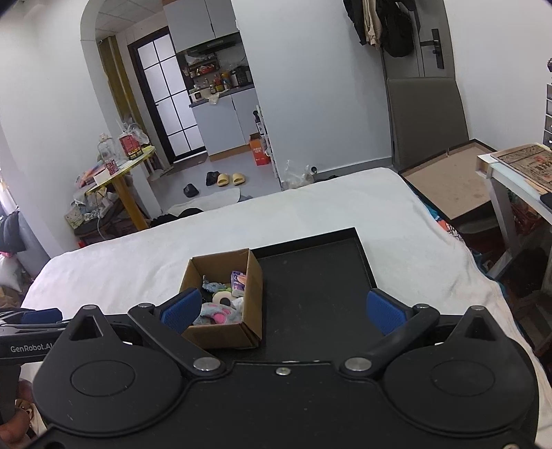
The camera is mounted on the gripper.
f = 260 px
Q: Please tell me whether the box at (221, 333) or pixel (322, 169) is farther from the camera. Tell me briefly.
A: Looks like pixel (322, 169).
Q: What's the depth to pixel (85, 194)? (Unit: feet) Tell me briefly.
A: Estimated at 3.2 ft.
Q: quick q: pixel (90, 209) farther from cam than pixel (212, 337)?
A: Yes
